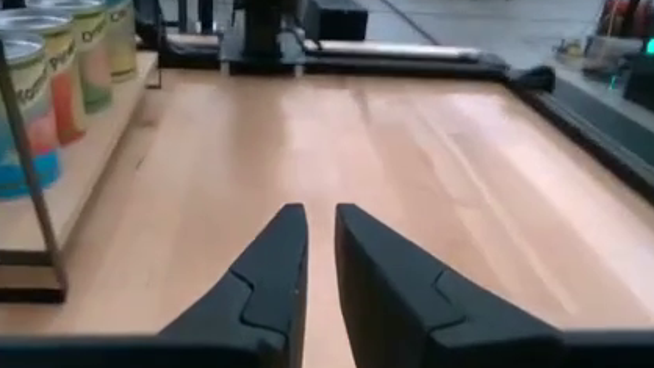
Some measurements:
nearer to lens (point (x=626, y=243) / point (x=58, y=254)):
point (x=58, y=254)
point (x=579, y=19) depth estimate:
4.687 m
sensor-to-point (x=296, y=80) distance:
0.717 m
